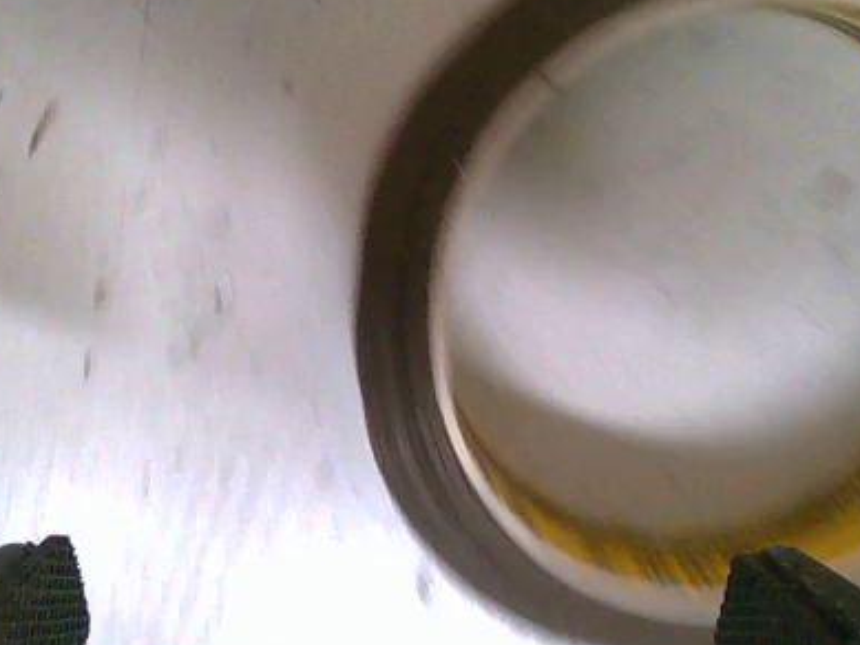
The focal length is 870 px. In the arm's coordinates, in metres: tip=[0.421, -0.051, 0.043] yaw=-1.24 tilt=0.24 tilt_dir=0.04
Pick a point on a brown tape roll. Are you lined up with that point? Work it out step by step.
Brown tape roll: pixel (414, 308)
Going straight down, the gripper lands at: (398, 479)
Gap right in the image ≈ 0.003 m
Gap up in the image ≈ 0.027 m
Image right, in the arm's axes = (cos(yaw), sin(yaw)) = (cos(-1.24), sin(-1.24)) = (0.325, -0.946)
Image up, in the arm's axes = (-sin(yaw), cos(yaw)) = (0.946, 0.325)
Move = gap right × image right + gap up × image up = 0.003 × (0.325, -0.946) + 0.027 × (0.946, 0.325) = (0.027, 0.006) m
Goal = tip + move = (0.421, -0.051) + (0.027, 0.006) = (0.448, -0.045) m
Length of the move = √(0.027² + 0.006²) = 0.028 m
Lined up (within 0.02 m)? 0.028 ≥ 0.02, so no
